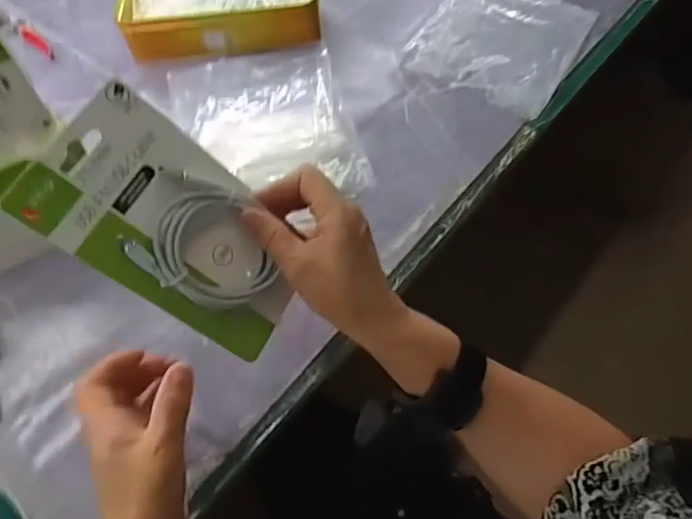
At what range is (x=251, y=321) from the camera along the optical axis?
1.201 ft

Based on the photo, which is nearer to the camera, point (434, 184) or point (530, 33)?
point (434, 184)

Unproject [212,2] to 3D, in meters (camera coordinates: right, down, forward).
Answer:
(-0.170, -0.329, 0.656)

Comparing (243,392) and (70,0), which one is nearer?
(243,392)

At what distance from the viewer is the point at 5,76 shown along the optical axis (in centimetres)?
42.1

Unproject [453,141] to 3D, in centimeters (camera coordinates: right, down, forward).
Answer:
(12.3, -13.5, 58.0)

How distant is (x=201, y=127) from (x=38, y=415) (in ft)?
1.08

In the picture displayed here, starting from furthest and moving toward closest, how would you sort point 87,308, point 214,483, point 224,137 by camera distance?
1. point 224,137
2. point 87,308
3. point 214,483

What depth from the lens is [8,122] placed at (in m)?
0.44

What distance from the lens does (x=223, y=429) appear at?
0.43 metres

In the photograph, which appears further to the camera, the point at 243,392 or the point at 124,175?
the point at 243,392

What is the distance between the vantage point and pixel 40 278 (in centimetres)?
50.9

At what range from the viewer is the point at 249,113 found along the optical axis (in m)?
0.60

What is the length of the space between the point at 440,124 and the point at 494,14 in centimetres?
21.2

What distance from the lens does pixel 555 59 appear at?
635mm

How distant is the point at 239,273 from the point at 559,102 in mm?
459

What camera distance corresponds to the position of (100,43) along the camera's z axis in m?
0.68

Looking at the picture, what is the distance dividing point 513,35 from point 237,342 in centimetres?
55.1

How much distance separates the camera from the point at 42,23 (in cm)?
69.9

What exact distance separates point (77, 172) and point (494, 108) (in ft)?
1.52

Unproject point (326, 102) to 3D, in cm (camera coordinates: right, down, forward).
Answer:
(-2.3, -18.0, 58.8)

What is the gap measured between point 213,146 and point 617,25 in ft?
1.85

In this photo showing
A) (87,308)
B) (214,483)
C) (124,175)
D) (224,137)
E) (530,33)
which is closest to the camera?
(124,175)
